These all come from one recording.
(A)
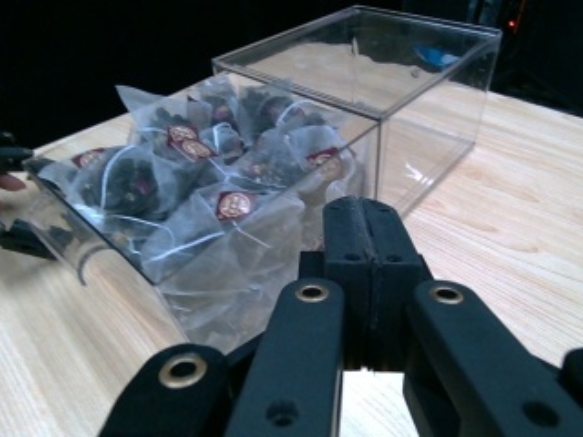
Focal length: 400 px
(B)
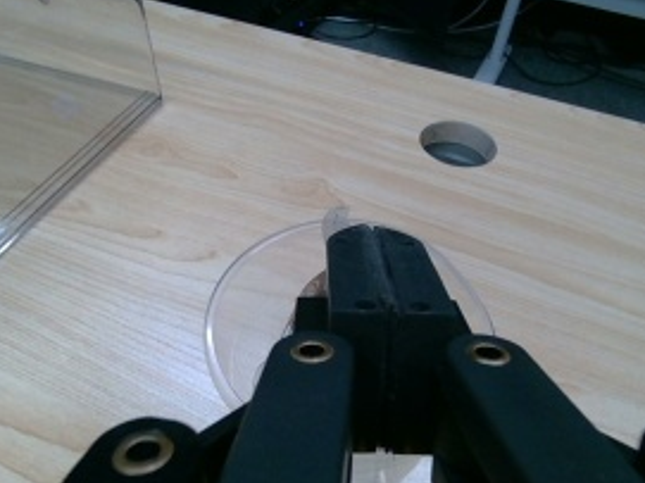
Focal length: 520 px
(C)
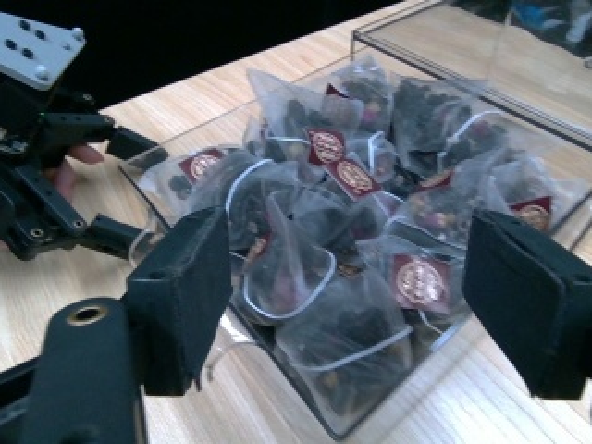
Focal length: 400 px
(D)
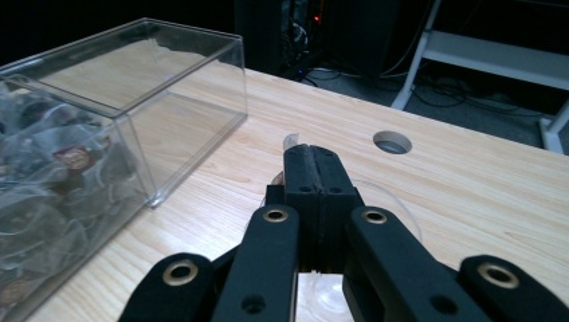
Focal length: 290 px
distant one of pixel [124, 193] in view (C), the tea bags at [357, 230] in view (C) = pixel [124, 193] in view (C)
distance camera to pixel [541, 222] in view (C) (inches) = 6.3
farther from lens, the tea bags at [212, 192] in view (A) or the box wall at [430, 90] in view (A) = box wall
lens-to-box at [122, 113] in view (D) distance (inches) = 8.7
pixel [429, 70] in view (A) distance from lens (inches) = 15.0
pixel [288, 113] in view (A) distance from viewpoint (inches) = 10.2
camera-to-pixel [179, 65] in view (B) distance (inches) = 15.4
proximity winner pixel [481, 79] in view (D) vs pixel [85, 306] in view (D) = pixel [85, 306] in view (D)
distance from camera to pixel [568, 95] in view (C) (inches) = 12.9
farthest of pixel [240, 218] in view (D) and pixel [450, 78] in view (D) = pixel [450, 78] in view (D)
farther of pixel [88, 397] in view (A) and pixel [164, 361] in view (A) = pixel [88, 397] in view (A)
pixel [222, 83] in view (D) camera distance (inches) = 13.1
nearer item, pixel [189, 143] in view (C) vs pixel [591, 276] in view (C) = pixel [591, 276] in view (C)
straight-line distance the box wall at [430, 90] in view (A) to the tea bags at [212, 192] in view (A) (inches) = 6.3
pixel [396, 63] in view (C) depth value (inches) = 8.3
